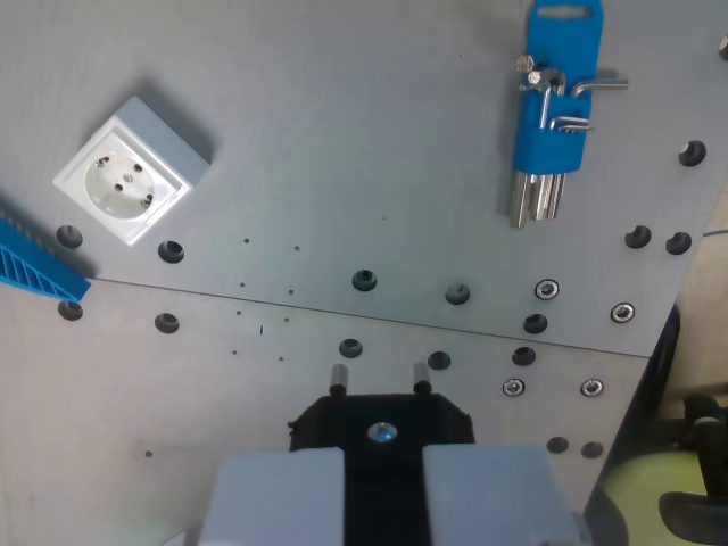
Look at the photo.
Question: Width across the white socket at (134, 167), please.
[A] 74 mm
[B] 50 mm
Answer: [A]

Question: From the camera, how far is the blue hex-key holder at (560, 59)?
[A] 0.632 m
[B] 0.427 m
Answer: [B]

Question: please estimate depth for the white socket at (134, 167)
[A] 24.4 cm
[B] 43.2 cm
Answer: [B]

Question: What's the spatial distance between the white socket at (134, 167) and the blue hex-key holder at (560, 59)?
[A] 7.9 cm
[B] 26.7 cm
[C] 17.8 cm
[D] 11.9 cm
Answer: [B]

